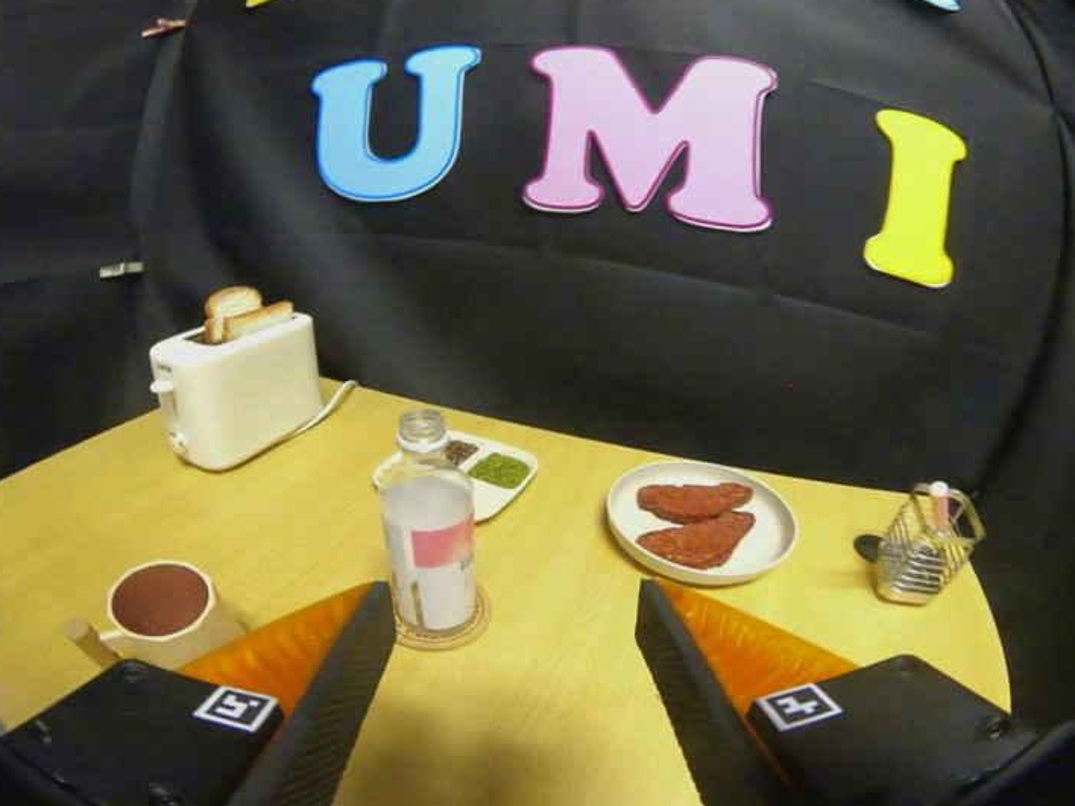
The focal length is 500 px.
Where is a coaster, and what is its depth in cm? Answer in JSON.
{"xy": [415, 638], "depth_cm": 29.3}
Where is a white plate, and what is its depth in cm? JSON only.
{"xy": [766, 544], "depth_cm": 40.3}
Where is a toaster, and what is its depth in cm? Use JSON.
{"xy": [233, 387], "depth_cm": 49.6}
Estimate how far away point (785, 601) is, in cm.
33.8
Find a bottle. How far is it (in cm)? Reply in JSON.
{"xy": [422, 486], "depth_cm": 26.3}
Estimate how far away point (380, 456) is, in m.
0.567
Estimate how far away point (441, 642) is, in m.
0.291
